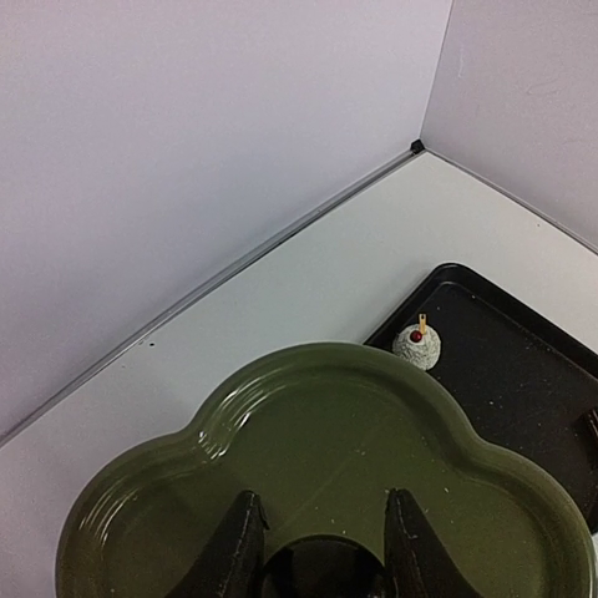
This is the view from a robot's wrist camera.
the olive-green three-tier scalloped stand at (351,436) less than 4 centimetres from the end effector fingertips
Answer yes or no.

no

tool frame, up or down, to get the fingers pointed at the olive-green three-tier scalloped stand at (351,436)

down

